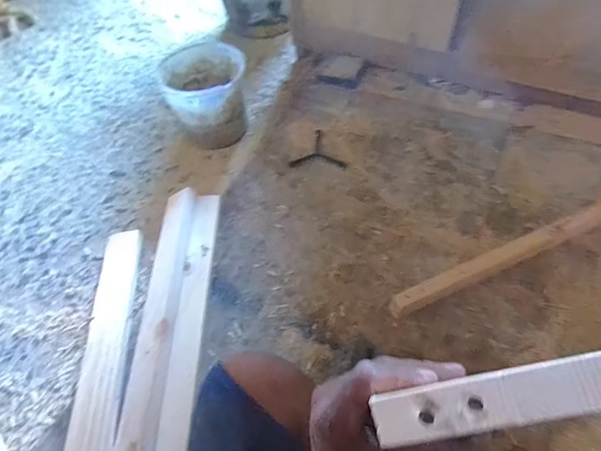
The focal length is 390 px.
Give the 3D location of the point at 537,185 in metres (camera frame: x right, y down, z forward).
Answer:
(0.497, -0.084, 0.815)

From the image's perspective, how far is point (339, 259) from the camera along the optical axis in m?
0.775

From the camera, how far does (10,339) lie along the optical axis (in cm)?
73.6

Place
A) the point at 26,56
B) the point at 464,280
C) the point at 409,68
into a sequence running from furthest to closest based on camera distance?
1. the point at 26,56
2. the point at 409,68
3. the point at 464,280

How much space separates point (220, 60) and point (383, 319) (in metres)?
0.776

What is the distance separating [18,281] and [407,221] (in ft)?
2.684

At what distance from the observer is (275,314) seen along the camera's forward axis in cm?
72.5

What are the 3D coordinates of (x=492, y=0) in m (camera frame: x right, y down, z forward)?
(0.391, -0.459, 0.791)

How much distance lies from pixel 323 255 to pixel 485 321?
12.56 inches

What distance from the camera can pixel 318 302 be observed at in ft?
2.407

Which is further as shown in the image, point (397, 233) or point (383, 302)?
point (397, 233)

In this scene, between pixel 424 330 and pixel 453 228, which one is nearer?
pixel 424 330

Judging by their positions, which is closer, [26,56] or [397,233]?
[397,233]

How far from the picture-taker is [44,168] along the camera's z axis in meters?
0.984

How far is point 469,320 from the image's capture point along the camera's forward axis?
0.702 metres

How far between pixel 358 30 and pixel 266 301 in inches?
28.85

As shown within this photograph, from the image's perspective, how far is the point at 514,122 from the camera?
0.909 meters

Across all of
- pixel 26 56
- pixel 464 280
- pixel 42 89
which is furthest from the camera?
pixel 26 56

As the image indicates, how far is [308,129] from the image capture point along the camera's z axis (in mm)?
973

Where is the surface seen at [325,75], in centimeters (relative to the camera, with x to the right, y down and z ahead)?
(7.3, -43.1, 111.2)

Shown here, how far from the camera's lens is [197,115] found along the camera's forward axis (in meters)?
0.902

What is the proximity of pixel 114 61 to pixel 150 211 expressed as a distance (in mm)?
639

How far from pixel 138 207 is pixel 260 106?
0.446 meters
